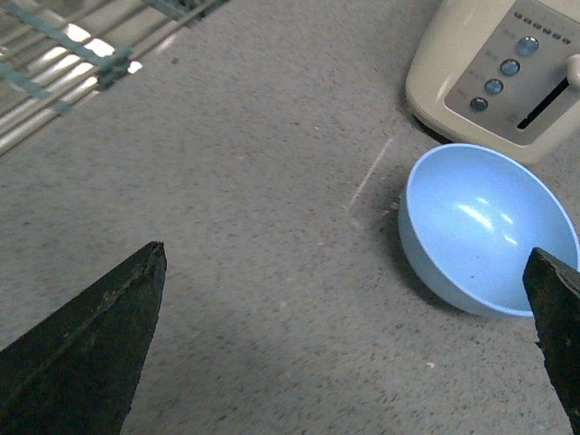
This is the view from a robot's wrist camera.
Tell me the along-axis distance from the gripper's tips to the blue bowl seen at (474, 212). Round it.
Along the gripper's pointing direction, the blue bowl seen at (474, 212) lies ahead of the fingertips by 0.22 meters.
Camera view: the blue bowl seen at (474, 212) left or right of the gripper?
In the photo, the blue bowl seen at (474, 212) is found to the right of the gripper.
